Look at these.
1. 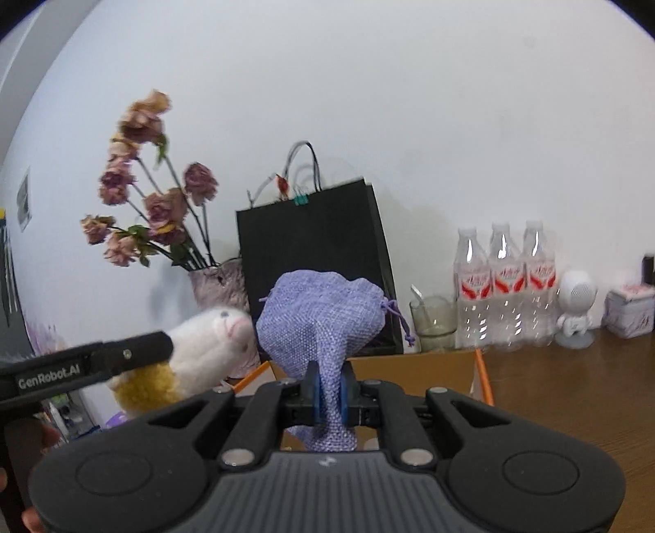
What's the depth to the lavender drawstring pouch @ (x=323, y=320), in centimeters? ~14.4 centimetres
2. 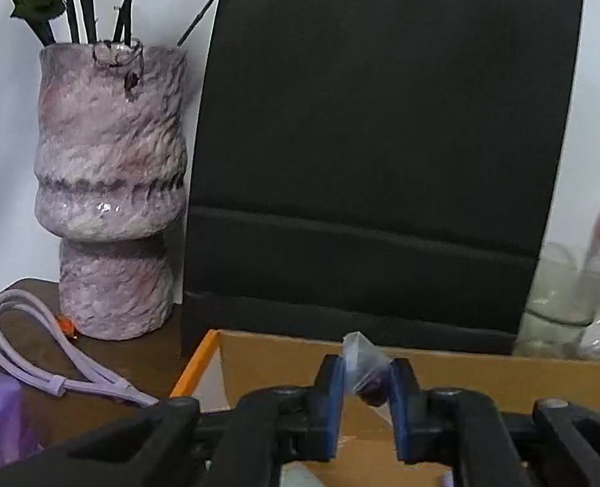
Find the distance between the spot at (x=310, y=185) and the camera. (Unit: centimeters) ~34.1 centimetres
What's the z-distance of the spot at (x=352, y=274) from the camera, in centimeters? ~35.5 centimetres
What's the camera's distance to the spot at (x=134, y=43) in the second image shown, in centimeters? ~32.6 centimetres
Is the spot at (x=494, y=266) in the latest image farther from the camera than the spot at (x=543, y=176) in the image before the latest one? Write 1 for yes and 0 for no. 0
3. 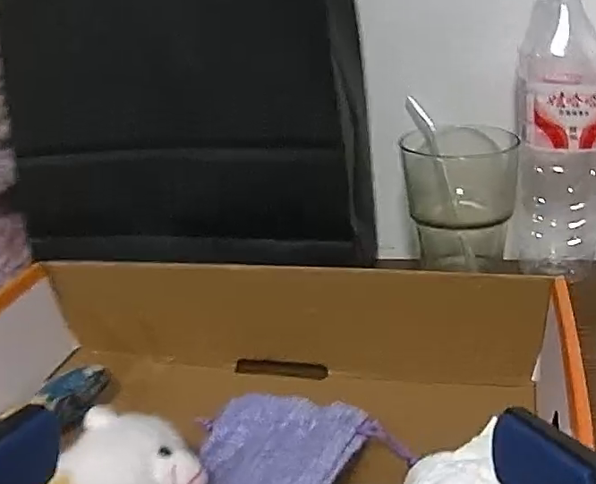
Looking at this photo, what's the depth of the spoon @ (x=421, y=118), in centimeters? ~51.0 centimetres
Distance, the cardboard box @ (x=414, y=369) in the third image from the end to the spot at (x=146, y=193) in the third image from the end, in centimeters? ~82.1 centimetres
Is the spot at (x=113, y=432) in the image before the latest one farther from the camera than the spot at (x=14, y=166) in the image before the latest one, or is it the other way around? the spot at (x=14, y=166) in the image before the latest one
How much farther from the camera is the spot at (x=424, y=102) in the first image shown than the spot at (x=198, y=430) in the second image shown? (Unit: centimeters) 37.3 centimetres
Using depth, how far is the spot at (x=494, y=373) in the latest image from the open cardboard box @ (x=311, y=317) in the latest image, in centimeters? ~11.4 centimetres
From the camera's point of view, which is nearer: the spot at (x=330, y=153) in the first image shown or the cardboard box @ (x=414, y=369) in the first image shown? the cardboard box @ (x=414, y=369) in the first image shown
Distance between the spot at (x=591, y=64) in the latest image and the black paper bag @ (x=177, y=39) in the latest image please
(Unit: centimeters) ~27.9 centimetres
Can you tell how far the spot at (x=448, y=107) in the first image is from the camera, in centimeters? ~45.5 centimetres
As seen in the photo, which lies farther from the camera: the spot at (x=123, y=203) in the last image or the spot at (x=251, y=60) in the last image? the spot at (x=123, y=203) in the last image
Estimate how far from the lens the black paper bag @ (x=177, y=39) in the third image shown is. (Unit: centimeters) ~41.7 centimetres
